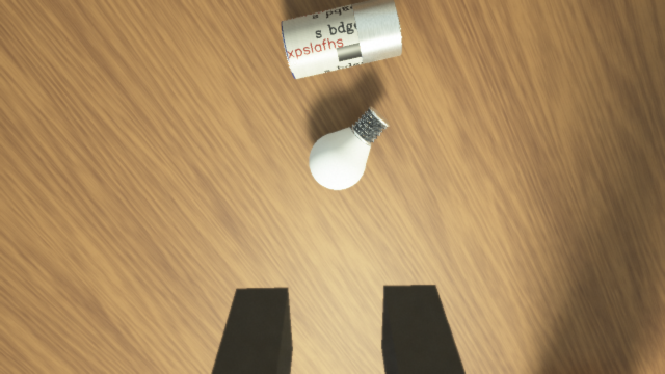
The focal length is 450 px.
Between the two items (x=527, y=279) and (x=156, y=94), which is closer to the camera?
(x=156, y=94)

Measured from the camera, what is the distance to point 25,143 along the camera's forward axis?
235 millimetres

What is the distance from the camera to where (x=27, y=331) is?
287 mm

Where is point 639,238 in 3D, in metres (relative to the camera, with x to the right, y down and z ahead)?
(0.180, 0.030, 0.263)

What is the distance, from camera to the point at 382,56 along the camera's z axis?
0.653ft

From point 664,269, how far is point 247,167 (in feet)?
0.842

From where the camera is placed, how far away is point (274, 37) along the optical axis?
21.5 centimetres

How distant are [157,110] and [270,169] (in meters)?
0.065

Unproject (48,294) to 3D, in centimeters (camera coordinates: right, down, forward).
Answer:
(-17.4, 6.6, 27.5)

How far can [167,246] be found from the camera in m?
0.262

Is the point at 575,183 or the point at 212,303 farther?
the point at 212,303

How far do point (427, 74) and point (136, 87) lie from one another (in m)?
0.145

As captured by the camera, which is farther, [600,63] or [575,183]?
[575,183]

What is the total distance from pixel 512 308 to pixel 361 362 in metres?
0.105

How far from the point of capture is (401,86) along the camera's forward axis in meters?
0.225

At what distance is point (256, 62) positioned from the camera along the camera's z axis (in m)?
0.219

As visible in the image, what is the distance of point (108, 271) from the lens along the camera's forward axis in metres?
0.269
